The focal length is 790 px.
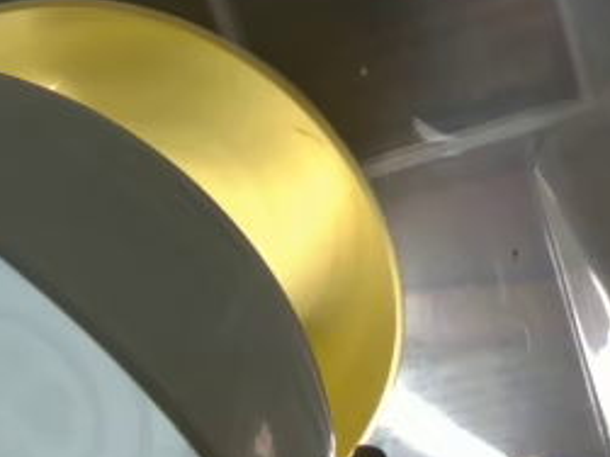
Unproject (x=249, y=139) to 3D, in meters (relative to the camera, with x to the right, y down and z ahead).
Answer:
(-0.013, -0.022, 0.192)

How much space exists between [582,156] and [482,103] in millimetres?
27

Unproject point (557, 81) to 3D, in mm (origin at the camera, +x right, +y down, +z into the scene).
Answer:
(58, -34, 180)

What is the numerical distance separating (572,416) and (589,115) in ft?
0.27

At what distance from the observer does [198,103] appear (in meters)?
0.19

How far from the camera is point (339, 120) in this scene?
192mm

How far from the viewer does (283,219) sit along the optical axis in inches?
7.62

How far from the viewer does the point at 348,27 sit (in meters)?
0.18

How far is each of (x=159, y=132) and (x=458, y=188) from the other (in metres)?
0.07

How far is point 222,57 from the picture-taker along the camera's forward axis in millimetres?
187

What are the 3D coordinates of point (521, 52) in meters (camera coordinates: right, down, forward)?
(0.050, -0.040, 0.179)

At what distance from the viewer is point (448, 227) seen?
0.646 ft

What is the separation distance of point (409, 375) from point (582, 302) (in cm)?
4.9

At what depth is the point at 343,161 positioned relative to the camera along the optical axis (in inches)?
7.40

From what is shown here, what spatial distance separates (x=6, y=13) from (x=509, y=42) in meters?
0.12

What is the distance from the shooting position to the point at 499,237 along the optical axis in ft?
0.64

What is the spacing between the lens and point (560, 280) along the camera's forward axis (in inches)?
7.77
